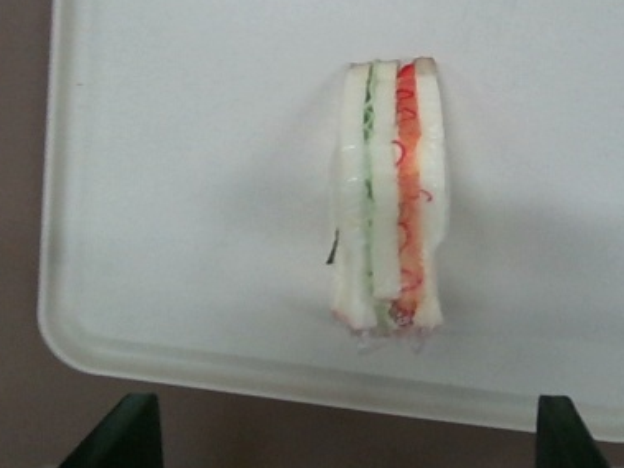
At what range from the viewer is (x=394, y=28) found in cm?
33.0

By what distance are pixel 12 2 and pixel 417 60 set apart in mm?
212

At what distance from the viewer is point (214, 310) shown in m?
0.38

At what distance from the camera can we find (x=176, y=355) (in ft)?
1.29

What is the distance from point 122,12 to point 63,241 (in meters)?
0.13

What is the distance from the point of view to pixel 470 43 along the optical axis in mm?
328

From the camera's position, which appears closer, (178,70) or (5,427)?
(178,70)

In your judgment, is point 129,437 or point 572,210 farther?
point 572,210

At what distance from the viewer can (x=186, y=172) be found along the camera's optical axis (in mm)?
363

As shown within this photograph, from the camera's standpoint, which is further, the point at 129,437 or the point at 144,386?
the point at 144,386

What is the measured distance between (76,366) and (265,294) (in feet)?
0.39

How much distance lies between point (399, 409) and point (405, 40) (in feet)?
0.72

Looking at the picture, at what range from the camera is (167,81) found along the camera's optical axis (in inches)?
13.76

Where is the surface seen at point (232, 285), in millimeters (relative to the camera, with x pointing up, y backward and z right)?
(-29, -379, -44)

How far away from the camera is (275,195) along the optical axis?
1.187 ft

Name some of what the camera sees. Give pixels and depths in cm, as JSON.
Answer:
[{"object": "sandwich", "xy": [394, 196], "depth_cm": 30.9}, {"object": "tray", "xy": [167, 43], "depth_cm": 34.4}]

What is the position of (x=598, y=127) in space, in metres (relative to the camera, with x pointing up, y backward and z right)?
(0.059, -0.333, 0.158)

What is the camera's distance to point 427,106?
0.32 meters
